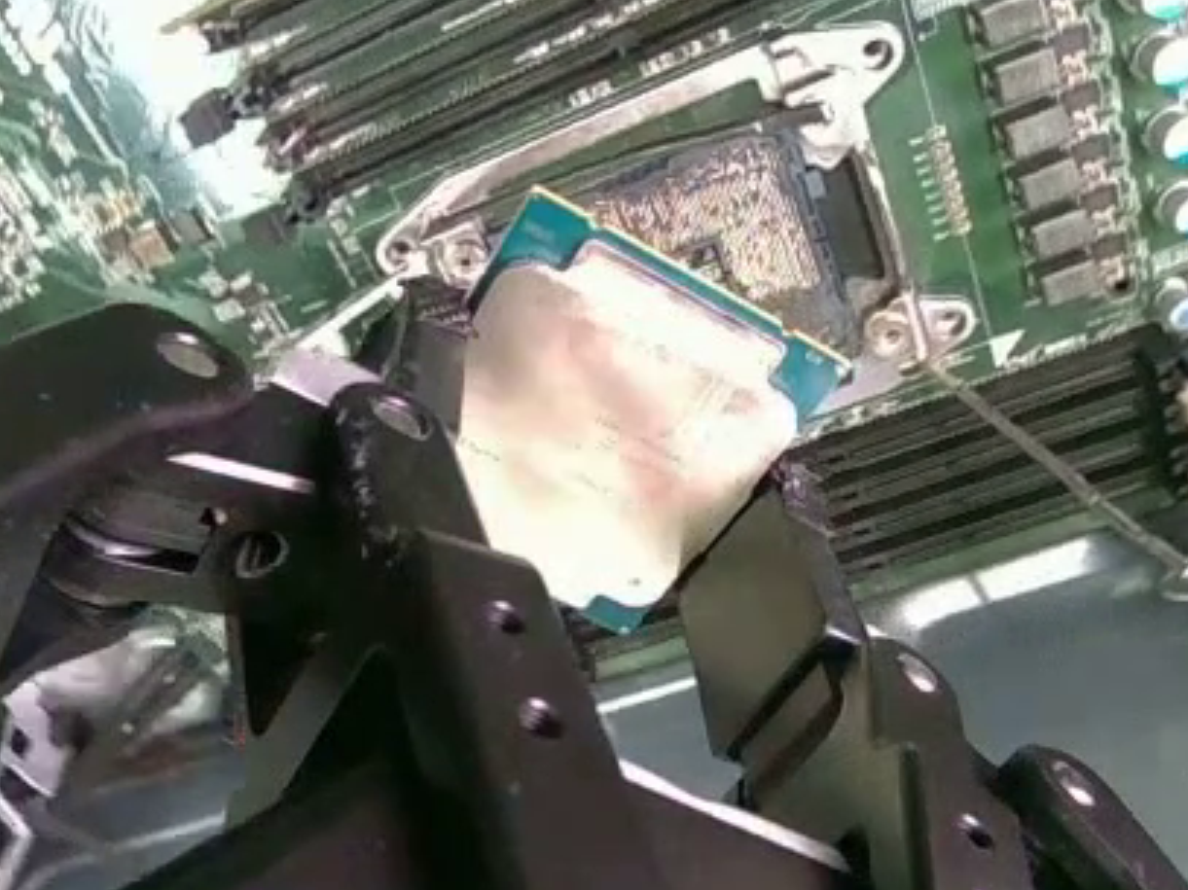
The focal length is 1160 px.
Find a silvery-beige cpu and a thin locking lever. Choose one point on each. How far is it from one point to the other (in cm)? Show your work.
Silvery-beige cpu: pixel (620, 427), depth ≈ 14.3 cm
Thin locking lever: pixel (1052, 468), depth ≈ 24.4 cm
Difference across the image ≈ 10.0 cm
Depth difference = 24.4 − 14.3 = 10.1 cm
Total distance = √(difference across the image² + depth difference²) = √(10.0² + 10.1²) = 14.2 cm
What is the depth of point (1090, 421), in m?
0.24
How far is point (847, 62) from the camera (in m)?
0.20
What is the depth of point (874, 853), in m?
0.09
